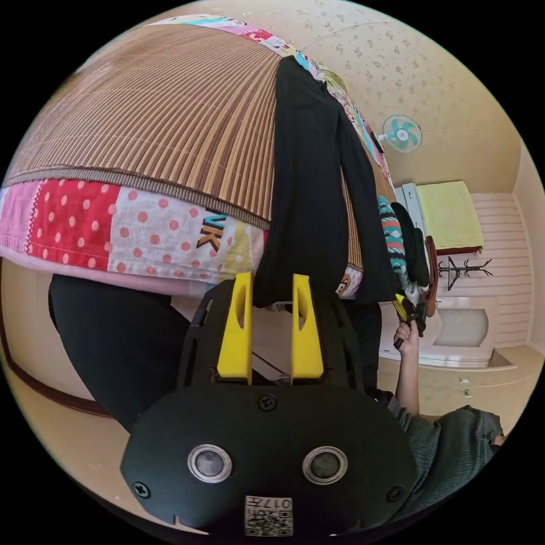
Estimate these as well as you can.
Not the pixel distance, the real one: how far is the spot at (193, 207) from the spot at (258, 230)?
approximately 9.6 cm
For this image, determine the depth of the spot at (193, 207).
approximately 16.1 cm
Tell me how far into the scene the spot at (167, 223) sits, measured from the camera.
approximately 15.0 cm
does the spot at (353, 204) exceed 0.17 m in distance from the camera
yes
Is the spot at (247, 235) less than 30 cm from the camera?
yes
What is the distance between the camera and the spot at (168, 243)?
approximately 15.9 cm
